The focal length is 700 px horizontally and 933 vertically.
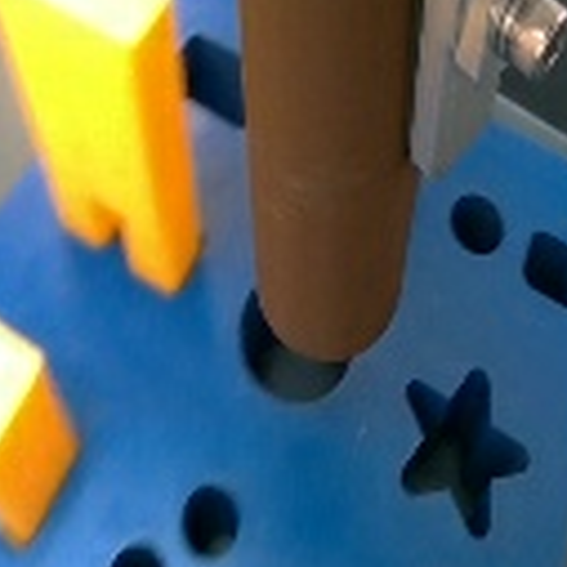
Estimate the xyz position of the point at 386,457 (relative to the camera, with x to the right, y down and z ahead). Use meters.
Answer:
(0.036, 0.045, 0.245)

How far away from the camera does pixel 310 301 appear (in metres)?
0.17

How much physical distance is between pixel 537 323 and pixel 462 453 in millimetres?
53

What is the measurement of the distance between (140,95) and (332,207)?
0.248ft

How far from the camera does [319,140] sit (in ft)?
0.44

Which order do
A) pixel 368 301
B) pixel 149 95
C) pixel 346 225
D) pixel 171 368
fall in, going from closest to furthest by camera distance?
pixel 346 225 < pixel 368 301 < pixel 149 95 < pixel 171 368

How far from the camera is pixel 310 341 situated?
0.18 m

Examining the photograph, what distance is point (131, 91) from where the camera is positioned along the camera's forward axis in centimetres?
19.3

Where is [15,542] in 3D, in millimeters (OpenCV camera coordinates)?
(-84, 61, 234)

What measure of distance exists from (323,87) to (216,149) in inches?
6.87

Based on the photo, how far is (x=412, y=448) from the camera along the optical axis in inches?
9.70

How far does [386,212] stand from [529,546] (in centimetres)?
12.8

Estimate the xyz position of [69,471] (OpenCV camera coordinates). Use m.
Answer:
(-0.071, 0.046, 0.242)

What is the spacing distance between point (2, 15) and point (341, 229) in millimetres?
120

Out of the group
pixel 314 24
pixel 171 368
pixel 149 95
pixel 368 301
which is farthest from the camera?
pixel 171 368

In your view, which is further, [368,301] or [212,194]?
[212,194]

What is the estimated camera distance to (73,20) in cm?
18.6

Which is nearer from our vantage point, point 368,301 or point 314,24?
point 314,24

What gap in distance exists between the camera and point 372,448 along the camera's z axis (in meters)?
0.25

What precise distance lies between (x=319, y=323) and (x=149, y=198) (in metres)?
0.08

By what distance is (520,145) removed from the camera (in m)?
0.30

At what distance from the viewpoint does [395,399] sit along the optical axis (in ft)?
0.83

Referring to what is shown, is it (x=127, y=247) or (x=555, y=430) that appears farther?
(x=127, y=247)
